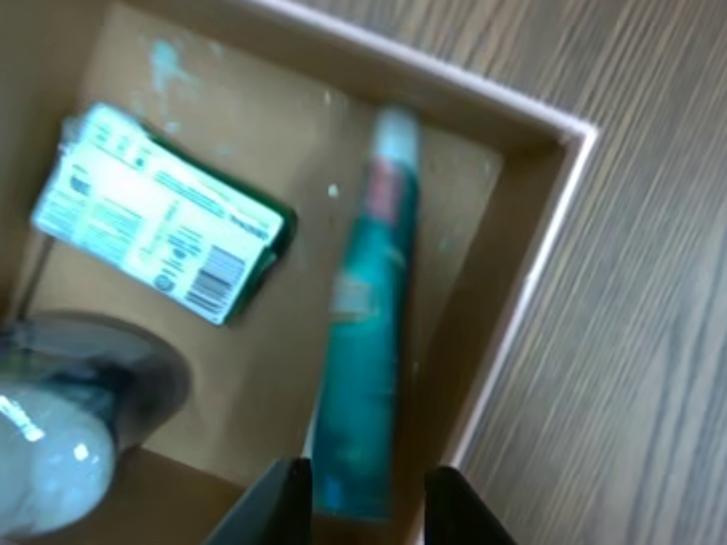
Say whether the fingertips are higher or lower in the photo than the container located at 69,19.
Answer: lower
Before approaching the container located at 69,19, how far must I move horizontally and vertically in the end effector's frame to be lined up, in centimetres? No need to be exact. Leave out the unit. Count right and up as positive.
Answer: [-11, 5]
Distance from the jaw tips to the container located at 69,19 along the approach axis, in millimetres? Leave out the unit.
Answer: 185
